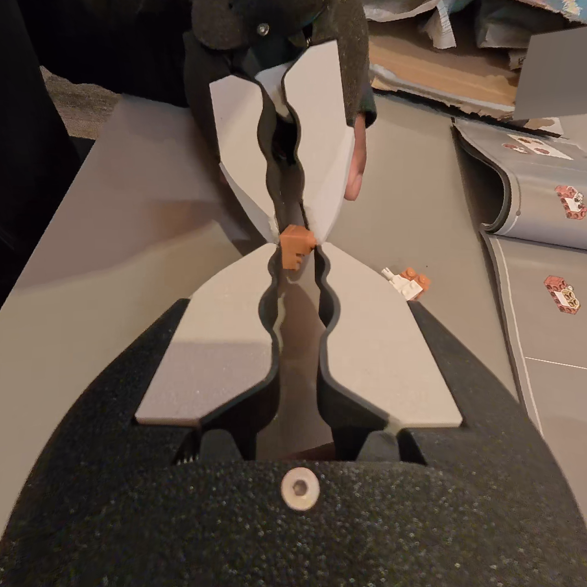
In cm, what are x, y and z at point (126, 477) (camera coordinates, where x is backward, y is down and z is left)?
(-5.7, 3.1, 2.8)

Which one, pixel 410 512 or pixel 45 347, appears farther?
pixel 45 347

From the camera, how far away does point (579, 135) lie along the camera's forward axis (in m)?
0.317

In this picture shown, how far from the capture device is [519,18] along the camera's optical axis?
35.8 cm

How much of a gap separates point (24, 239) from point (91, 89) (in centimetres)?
185.6

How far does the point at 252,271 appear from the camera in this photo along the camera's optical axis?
0.350 ft

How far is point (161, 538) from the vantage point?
0.156ft

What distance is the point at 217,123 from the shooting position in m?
0.152

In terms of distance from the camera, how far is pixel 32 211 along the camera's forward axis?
205 millimetres

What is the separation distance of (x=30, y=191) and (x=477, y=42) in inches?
20.92

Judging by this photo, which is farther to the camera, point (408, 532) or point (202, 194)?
point (202, 194)

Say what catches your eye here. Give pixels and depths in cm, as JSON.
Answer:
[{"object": "dark sleeve", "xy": [85, 15], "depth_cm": 23.8}]

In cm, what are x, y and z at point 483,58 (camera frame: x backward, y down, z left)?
(-37.8, -30.4, -24.4)

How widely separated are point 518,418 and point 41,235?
26.3 cm

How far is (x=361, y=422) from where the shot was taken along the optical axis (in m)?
0.070

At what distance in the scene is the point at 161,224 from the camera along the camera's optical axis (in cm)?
20.9

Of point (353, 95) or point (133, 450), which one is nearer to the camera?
point (133, 450)

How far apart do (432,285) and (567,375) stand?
88mm
